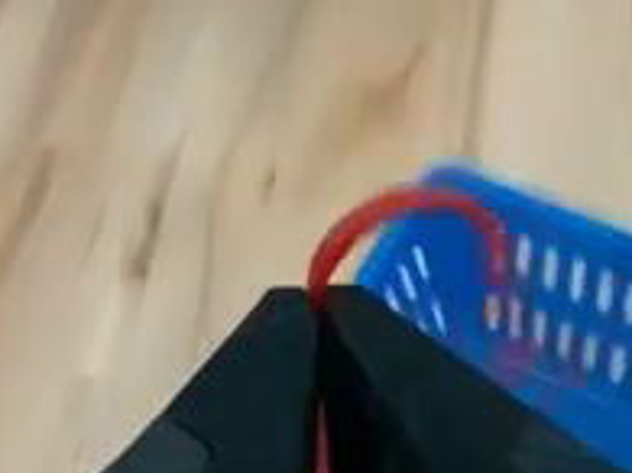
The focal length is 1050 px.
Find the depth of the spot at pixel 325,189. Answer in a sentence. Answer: In camera coordinates, the spot at pixel 325,189 has a depth of 0.344 metres.
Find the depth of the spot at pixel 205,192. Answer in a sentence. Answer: In camera coordinates, the spot at pixel 205,192 has a depth of 0.350 metres.
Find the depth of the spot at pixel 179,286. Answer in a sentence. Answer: In camera coordinates, the spot at pixel 179,286 has a depth of 0.330 metres.
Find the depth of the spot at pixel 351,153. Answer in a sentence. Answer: In camera coordinates, the spot at pixel 351,153 has a depth of 0.350 metres.
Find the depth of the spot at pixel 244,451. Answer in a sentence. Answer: In camera coordinates, the spot at pixel 244,451 has a depth of 0.071 metres.
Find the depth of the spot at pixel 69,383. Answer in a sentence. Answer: In camera coordinates, the spot at pixel 69,383 has a depth of 0.316 metres.
